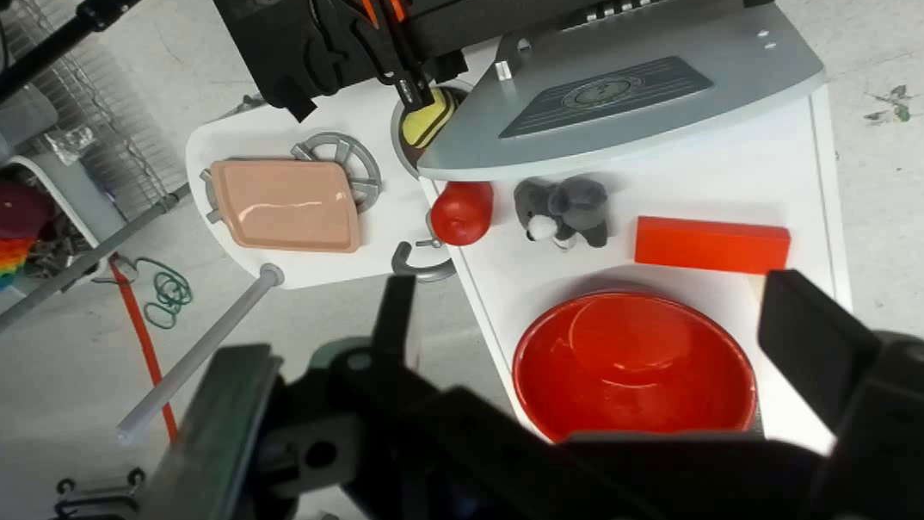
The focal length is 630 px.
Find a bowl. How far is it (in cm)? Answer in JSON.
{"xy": [635, 367], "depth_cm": 48.0}
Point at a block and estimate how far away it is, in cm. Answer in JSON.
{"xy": [712, 244], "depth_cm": 39.9}
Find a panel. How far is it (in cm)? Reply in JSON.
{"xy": [618, 95], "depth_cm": 40.8}
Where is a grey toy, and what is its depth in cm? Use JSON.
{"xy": [576, 203], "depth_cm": 38.6}
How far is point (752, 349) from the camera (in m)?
0.449
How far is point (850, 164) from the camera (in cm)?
114.7
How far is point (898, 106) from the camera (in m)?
1.078
